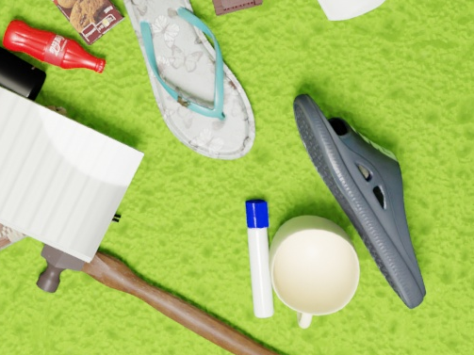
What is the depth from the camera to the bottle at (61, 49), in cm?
99.8
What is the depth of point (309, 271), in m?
0.917
